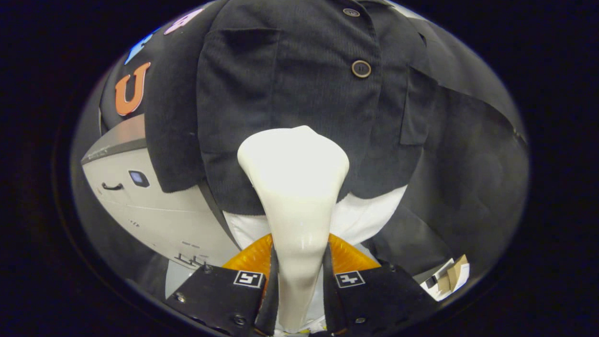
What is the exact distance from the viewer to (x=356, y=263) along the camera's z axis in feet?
0.274

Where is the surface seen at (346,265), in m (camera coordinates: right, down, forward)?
(0.033, 0.078, 0.084)

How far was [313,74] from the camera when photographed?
11.6cm

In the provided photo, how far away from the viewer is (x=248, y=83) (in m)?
0.111

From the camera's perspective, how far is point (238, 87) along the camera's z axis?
4.40 inches

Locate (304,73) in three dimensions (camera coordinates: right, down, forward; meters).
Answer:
(0.003, -0.099, 0.114)

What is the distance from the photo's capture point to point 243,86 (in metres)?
0.112

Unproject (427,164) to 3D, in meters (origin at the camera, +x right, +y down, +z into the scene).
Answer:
(0.669, -0.026, 0.595)

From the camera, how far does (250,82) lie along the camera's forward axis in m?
0.111

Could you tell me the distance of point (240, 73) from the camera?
0.340 ft

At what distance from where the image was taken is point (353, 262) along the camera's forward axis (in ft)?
0.282

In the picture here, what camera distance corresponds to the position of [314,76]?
0.384 ft
